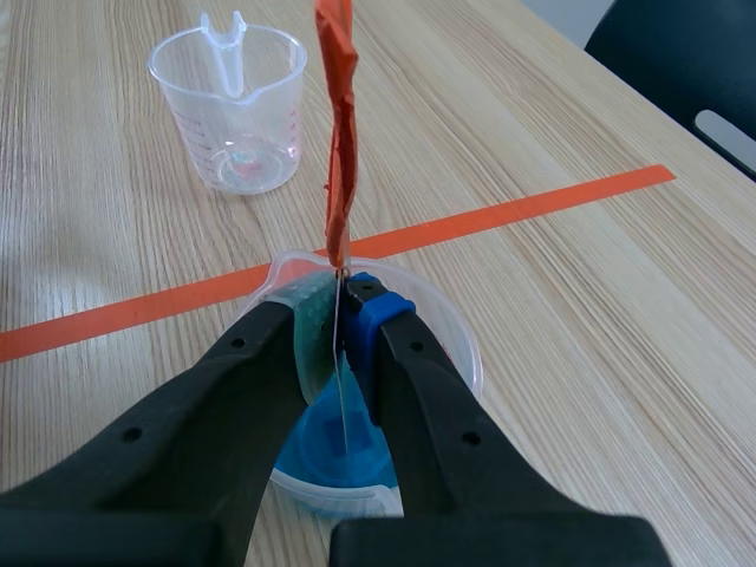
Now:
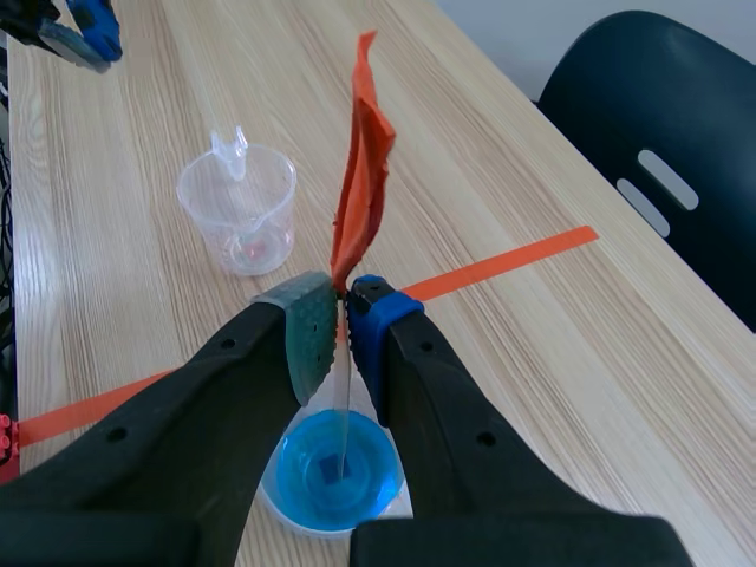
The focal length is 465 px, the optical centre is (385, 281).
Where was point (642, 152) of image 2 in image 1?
[702, 113]
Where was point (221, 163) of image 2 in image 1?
[212, 47]
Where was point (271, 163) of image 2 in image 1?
[275, 51]
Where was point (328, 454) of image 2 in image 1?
[334, 416]
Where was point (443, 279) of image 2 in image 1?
[488, 212]
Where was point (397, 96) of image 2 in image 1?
[425, 33]
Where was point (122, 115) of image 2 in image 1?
[104, 35]
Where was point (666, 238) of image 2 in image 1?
hidden
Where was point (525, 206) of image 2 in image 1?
[582, 142]
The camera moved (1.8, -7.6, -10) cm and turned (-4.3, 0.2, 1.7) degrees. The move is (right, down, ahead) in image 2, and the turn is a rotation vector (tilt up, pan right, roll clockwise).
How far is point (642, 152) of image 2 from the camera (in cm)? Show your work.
Match in image 1: (702, 113)
Lens distortion: small
With the camera's turn undone = (702, 113) rotated by (4.3, -0.2, -1.7) degrees = (704, 63)
Parallax in y = 63 − 152 = -89 px
Pixels from centre = 63 − 281 = -218 px
Depth = (focal length × move down − pixels from centre × move ahead) / parallax = (465 × (-7.6) − (-218) × (-10)) / (-89) = (-3534 − 2180) / (-89) = -5714 / (-89) = 64.2 cm
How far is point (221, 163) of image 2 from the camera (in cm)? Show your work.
Match in image 1: (212, 47)
Lens distortion: small
With the camera's turn undone = (212, 47) rotated by (4.3, -0.2, -1.7) degrees = (195, 7)
Parallax in y = 7 − 163 = -156 px
Pixels from centre = 7 − 281 = -274 px
Depth = (focal length × move down − pixels from centre × move ahead) / parallax = (465 × (-7.6) − (-274) × (-10)) / (-156) = (-3534 − 2740) / (-156) = -6274 / (-156) = 40.2 cm
